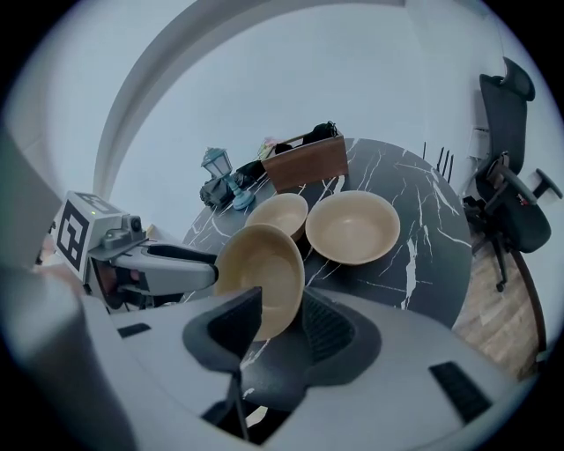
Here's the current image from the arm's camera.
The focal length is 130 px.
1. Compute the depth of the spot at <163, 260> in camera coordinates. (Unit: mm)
99 mm.
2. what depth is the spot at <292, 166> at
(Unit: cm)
30.6 cm.
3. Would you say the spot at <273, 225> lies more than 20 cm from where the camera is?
Yes.
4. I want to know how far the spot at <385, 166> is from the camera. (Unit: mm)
257 mm.
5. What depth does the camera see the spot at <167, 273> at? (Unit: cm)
9.3 cm.
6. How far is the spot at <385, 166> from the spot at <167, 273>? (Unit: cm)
42.8 cm.
